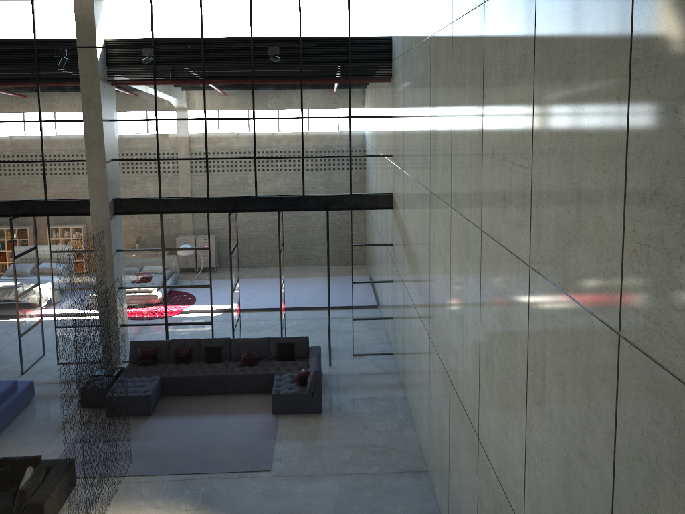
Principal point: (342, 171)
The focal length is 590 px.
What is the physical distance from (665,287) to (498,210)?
264 cm

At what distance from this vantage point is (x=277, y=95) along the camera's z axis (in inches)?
517

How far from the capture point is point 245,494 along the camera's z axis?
8930 millimetres

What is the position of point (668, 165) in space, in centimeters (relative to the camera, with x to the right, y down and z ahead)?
(155, -3, 279)

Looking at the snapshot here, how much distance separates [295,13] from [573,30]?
32.3ft

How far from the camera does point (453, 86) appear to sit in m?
7.22

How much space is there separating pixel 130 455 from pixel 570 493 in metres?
8.31

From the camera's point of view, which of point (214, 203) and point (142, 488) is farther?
point (214, 203)

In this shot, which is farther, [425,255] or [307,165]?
[307,165]

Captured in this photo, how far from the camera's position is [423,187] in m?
9.45

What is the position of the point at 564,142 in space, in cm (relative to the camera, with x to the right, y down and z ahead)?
(150, -20, 397)

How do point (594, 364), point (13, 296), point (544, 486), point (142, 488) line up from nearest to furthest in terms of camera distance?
point (594, 364), point (544, 486), point (142, 488), point (13, 296)

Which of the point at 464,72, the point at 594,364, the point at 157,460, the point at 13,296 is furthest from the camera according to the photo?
the point at 13,296

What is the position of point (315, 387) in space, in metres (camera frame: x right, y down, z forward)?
(-0.52, 4.12, 11.20)

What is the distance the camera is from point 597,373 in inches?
139

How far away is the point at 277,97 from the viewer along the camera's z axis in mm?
13136

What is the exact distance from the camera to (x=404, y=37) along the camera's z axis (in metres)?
11.2

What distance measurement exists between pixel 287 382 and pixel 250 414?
3.01 feet

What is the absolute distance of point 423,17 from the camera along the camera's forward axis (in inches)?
360

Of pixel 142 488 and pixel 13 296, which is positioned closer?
pixel 142 488

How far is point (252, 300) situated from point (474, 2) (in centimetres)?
1344

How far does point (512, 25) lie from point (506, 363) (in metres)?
2.99

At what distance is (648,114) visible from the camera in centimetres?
295
